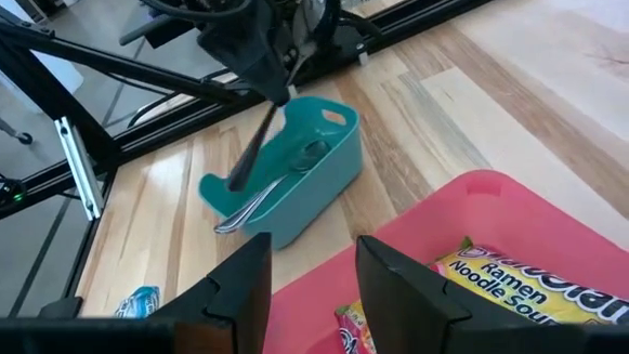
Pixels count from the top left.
the thin metal spoon near (317, 148) left-right offset from the jaws: Right: 1.0 inches.
approach-axis distance from the gripper tips to the thin metal spoon near (317, 148): 10.6 inches.
